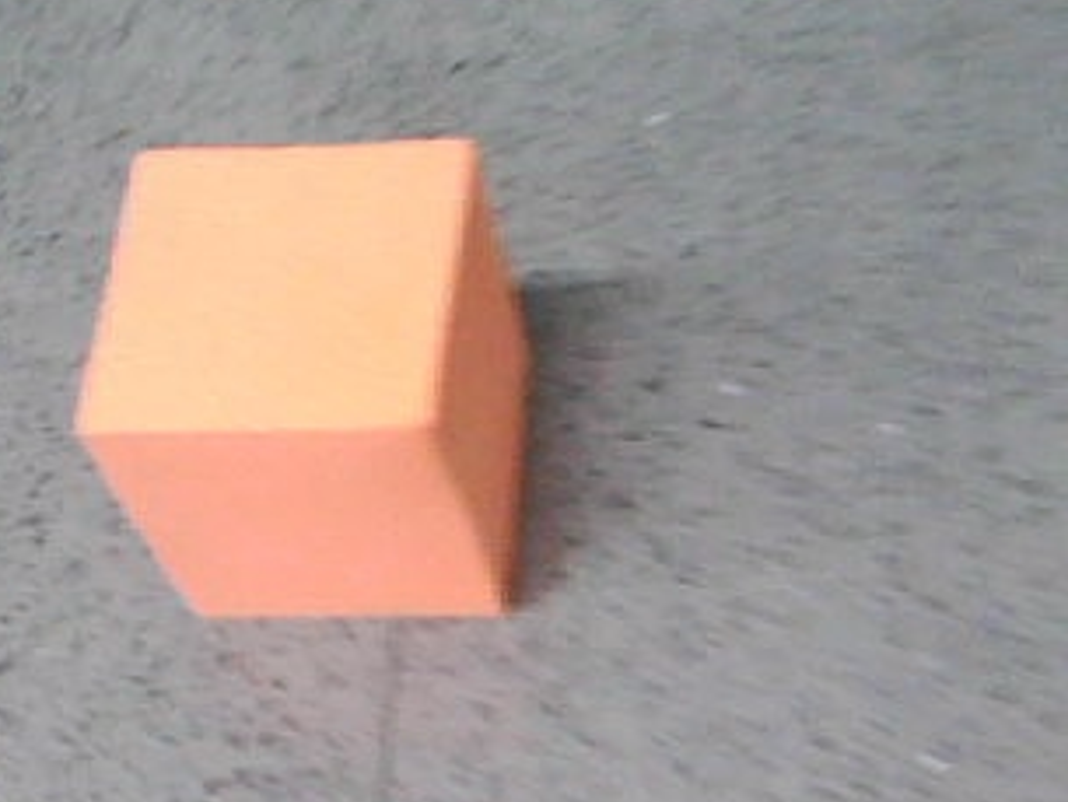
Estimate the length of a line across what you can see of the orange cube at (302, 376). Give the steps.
Real span ≈ 8.4 cm
Endpoints: (302, 145), (302, 614)
Apparent span = 614 - 145 = 469 px
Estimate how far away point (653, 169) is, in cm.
36.9
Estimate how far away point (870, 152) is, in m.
0.362
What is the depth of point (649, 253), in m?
0.358
